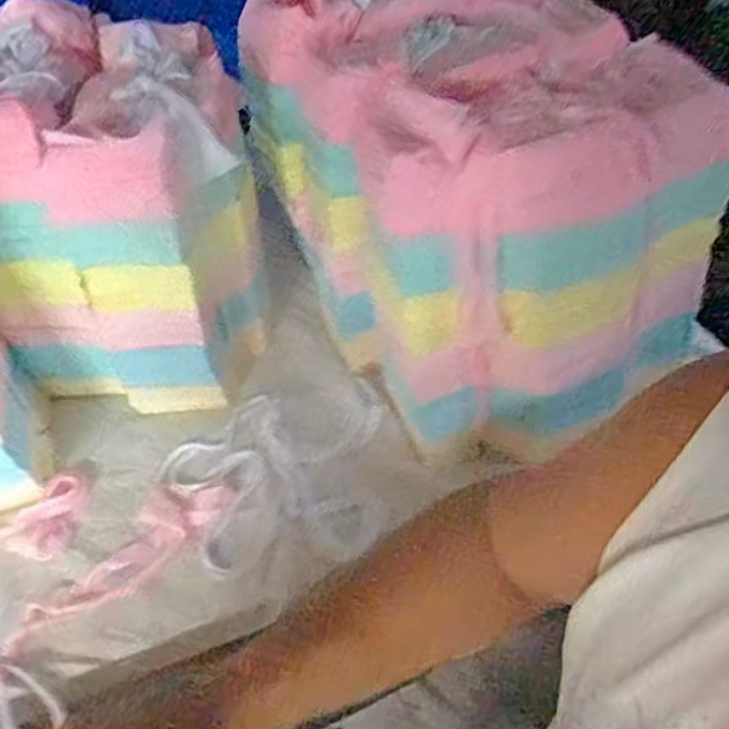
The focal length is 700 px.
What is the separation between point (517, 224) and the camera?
540 millimetres

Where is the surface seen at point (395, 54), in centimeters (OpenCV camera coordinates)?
(2.9, -28.8, 65.1)

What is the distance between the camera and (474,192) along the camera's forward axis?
52.0cm

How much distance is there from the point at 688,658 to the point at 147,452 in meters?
0.588

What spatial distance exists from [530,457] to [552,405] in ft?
0.207

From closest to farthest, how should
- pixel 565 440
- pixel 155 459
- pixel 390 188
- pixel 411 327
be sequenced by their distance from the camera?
pixel 390 188 → pixel 411 327 → pixel 565 440 → pixel 155 459

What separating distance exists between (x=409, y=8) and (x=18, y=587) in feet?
2.227

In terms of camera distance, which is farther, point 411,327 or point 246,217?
point 246,217

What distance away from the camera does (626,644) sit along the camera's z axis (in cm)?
29.5

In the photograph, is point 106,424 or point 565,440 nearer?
point 565,440

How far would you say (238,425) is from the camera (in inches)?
29.28

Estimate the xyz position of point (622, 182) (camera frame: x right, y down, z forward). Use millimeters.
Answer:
(194, -137, 534)

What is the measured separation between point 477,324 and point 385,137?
0.558 feet

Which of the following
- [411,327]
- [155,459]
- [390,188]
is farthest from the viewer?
[155,459]

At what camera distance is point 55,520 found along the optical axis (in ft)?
2.234

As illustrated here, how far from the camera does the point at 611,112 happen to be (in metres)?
0.514

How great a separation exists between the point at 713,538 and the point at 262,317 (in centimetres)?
60.9

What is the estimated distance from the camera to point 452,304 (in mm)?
580

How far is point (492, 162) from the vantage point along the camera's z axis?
50.6 centimetres

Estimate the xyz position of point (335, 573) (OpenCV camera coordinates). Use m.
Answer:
(-0.026, 0.186, 0.623)

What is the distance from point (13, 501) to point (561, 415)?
538mm

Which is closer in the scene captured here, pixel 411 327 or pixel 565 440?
pixel 411 327

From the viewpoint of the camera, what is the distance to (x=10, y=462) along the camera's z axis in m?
0.656
